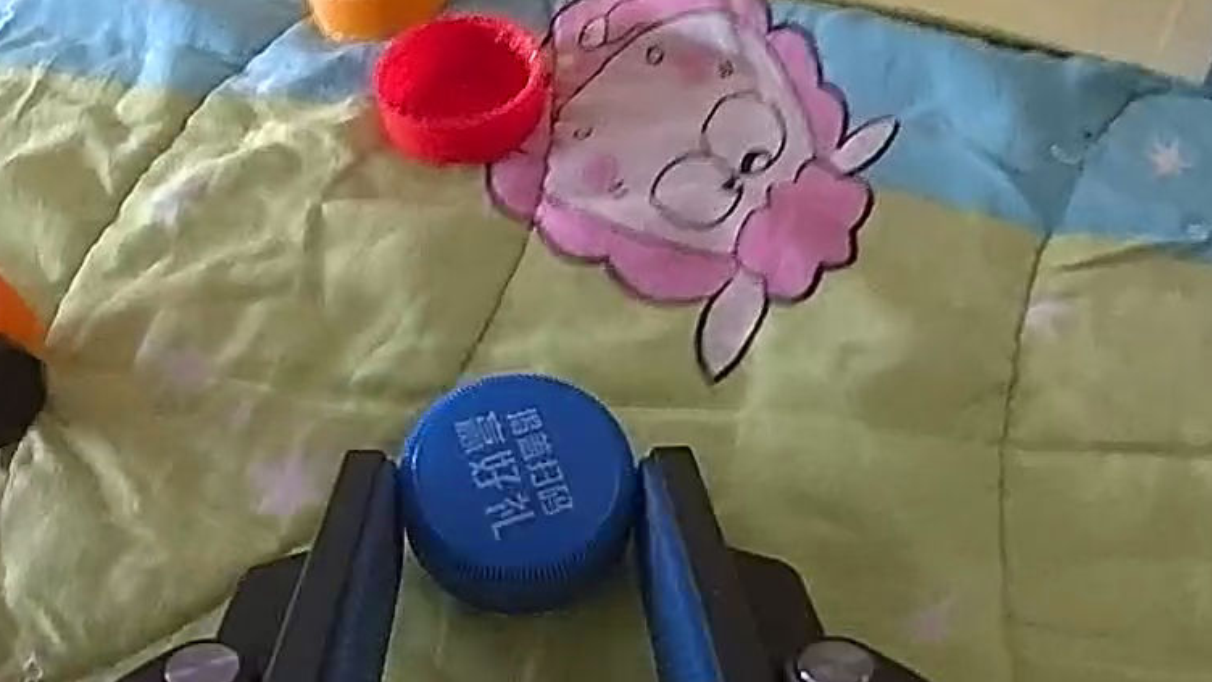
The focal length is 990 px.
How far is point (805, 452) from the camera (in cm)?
13.0
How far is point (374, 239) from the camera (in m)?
0.164
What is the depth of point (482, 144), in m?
0.168
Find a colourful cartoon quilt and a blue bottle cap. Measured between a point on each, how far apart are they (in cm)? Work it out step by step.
Colourful cartoon quilt: pixel (1093, 379), depth ≈ 12.9 cm
Blue bottle cap: pixel (519, 489), depth ≈ 11.6 cm
Difference across the image ≈ 8.6 cm
Depth difference = 12.9 − 11.6 = 1.3 cm
Straight-line distance = √(difference across the image² + depth difference²) = √(8.6² + 1.3²) = 8.7 cm
